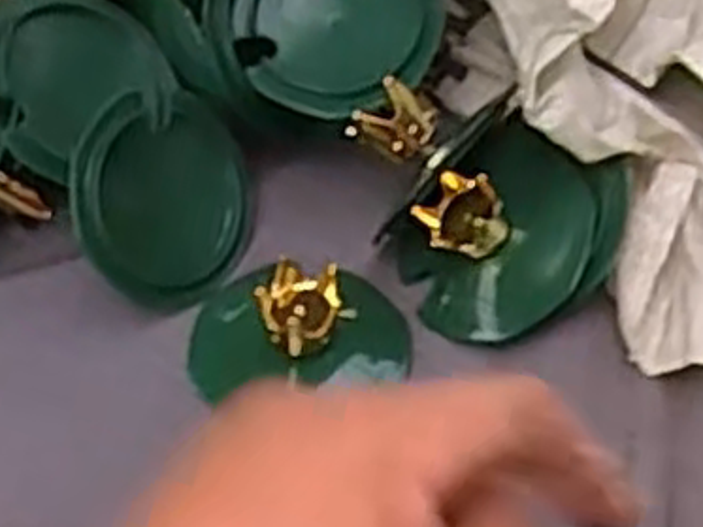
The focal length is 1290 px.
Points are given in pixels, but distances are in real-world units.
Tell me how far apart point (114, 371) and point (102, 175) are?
0.067 metres

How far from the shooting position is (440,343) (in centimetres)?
46.3

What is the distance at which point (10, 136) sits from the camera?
43.6 centimetres

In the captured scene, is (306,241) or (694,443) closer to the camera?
(694,443)

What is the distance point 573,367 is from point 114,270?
6.43 inches

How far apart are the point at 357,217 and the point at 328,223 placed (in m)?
0.012

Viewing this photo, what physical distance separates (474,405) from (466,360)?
8.15 inches

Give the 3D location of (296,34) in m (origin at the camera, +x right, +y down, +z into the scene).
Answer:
(-0.020, -0.083, 0.473)

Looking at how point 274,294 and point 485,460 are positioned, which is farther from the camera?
point 274,294

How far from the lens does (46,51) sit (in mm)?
446

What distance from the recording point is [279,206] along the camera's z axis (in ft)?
1.660

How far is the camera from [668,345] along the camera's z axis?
44.6cm

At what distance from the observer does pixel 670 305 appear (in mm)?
457

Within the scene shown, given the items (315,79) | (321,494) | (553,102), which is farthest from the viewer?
(315,79)

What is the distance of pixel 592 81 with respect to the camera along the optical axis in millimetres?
460

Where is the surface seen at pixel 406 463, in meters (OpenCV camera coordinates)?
(0.010, 0.037, 0.236)

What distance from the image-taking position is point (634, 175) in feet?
1.494

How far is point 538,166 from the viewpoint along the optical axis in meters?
0.458

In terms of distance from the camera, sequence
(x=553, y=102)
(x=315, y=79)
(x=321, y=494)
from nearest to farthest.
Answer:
(x=321, y=494) → (x=553, y=102) → (x=315, y=79)

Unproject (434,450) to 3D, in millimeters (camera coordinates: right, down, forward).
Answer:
(16, 35, 240)

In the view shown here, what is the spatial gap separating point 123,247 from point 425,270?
0.363 ft

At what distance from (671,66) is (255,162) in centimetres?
17.0
